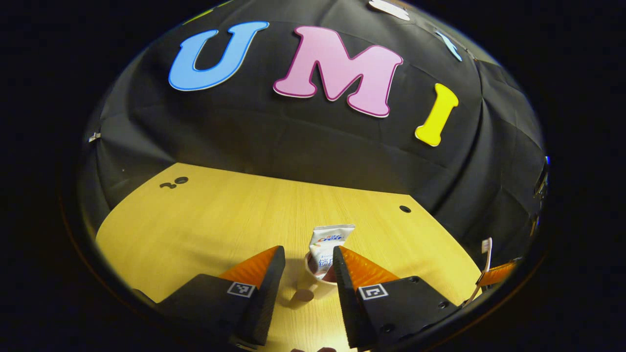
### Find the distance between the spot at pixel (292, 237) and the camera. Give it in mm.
I'd say 314 millimeters.

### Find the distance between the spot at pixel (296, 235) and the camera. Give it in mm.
I'd say 322 millimeters.

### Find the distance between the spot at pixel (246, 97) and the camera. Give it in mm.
I'd say 368 millimeters.

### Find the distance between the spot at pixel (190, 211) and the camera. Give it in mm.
I'd say 289 millimeters.

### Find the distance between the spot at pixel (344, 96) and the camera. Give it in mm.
I'd say 389 millimeters.

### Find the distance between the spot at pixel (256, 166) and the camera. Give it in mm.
I'd say 520 millimeters.

